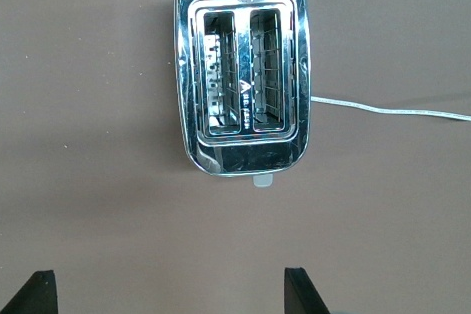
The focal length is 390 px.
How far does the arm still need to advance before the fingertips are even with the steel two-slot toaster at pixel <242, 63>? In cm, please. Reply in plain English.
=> Something like 29.4 cm.
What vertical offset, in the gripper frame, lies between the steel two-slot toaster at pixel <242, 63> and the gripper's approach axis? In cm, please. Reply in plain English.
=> You need 10.9 cm up.
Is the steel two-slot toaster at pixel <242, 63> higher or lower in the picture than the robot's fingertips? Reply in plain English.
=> The steel two-slot toaster at pixel <242, 63> is higher in the picture.
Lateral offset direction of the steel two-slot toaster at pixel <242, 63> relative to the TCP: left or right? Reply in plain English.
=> Hmm, right.
